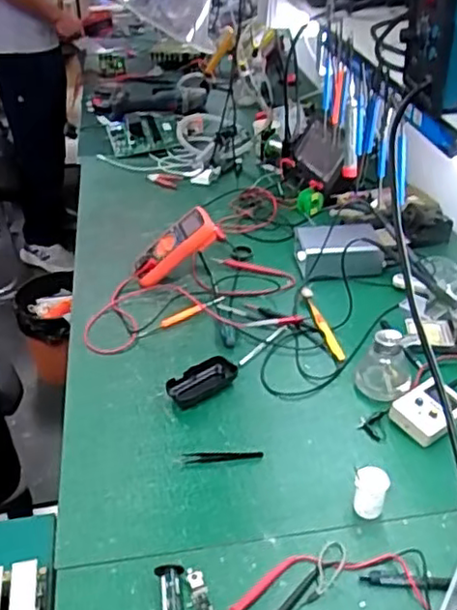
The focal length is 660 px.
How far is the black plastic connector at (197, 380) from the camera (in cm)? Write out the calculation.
Edges: (171, 398), (236, 365)
Physical size ≈ 11.1 cm
Size in the image = √((236 - 171)² + (398 - 365)²) = 73 px
Distance from the camera = focal length × physical size / size in the image = 660 × 11.1 / 73 = 100.4 cm
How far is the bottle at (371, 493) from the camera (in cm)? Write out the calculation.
Edges: (371, 465), (371, 520)
Physical size ≈ 6.7 cm
Size in the image = 520 - 465 = 55 px
Distance from the camera = focal length × physical size / size in the image = 660 × 6.7 / 55 = 80.4 cm
